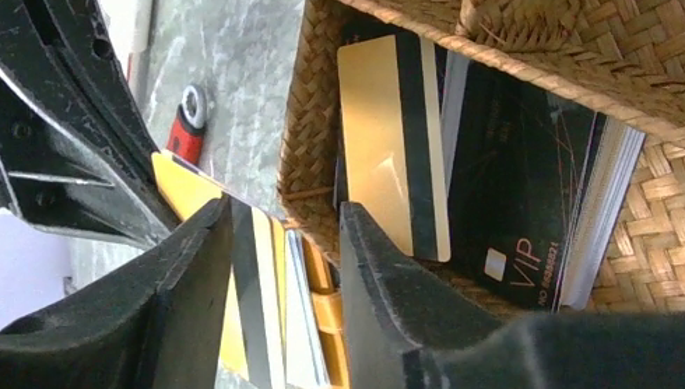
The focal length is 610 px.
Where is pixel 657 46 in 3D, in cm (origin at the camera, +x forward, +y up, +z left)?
(19.5, 4.7, -10.0)

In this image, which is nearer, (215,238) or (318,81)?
(215,238)

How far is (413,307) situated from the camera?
8.4cm

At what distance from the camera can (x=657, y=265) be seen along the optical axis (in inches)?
8.17

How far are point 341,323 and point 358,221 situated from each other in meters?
0.23

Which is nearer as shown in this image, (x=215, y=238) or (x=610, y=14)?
(x=215, y=238)

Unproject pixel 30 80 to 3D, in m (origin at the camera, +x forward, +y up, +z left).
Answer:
(0.196, 0.038, 0.106)

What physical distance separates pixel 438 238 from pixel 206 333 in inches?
5.27

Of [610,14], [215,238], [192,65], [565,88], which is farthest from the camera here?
[192,65]

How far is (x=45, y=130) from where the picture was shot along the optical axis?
21.9 centimetres

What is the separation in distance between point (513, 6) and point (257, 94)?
0.23 m

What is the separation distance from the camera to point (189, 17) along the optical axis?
46.3cm

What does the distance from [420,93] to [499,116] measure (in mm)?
32

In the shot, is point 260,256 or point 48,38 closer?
point 260,256

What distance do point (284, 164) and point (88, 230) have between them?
88mm

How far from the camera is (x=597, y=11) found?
0.682ft

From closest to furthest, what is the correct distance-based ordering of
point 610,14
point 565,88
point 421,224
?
point 565,88
point 610,14
point 421,224

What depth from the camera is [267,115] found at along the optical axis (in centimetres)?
39.1

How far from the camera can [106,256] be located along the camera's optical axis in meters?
0.73

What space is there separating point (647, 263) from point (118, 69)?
0.20 m

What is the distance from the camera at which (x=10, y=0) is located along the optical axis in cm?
19.4

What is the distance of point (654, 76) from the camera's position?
0.19m

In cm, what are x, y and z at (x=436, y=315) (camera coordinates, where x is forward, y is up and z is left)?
(8.1, -1.5, -1.2)
